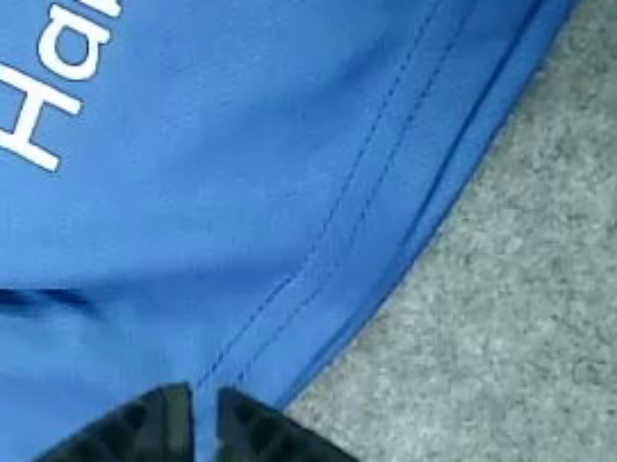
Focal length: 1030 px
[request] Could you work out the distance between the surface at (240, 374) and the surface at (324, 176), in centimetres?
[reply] I get 4.8 centimetres.
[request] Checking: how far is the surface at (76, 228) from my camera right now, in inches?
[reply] Depth: 8.6 inches.
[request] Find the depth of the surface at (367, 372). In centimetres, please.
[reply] Close to 22.7 centimetres.
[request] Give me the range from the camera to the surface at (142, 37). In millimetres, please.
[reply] Around 210 millimetres.
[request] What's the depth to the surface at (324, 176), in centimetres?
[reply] Somewhere near 21.3 centimetres.
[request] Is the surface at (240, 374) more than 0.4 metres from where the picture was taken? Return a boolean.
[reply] False
